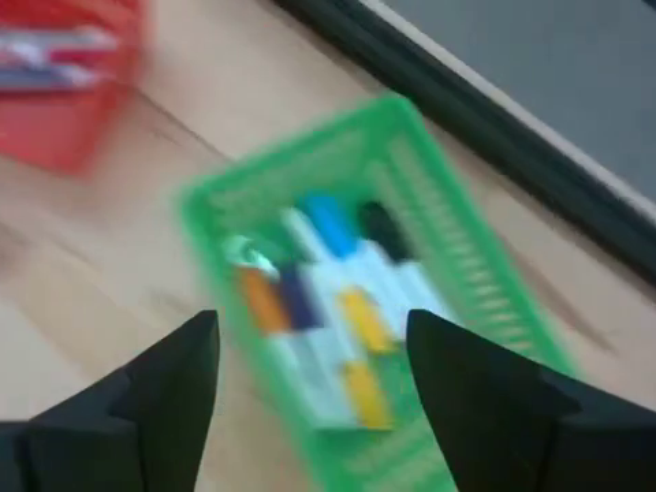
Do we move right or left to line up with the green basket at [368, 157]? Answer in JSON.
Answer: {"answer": "right"}
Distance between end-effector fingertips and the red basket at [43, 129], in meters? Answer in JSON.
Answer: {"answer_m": 0.202}
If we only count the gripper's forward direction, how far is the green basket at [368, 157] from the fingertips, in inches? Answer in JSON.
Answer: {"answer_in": 5.1}
